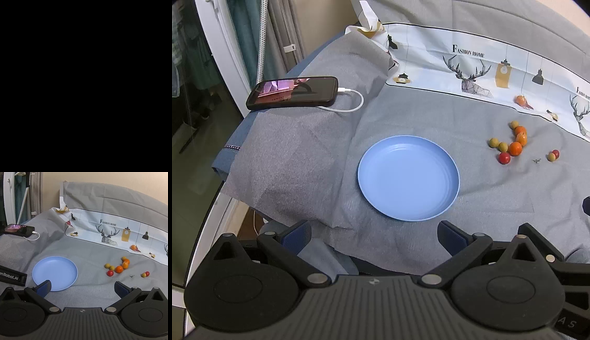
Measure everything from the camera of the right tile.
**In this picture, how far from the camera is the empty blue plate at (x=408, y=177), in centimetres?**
Around 37.9 cm.

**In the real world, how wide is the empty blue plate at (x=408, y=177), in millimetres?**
Around 197 mm.

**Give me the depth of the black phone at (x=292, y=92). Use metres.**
Around 0.284 m.

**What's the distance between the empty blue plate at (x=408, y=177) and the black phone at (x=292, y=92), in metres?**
Around 0.267 m.

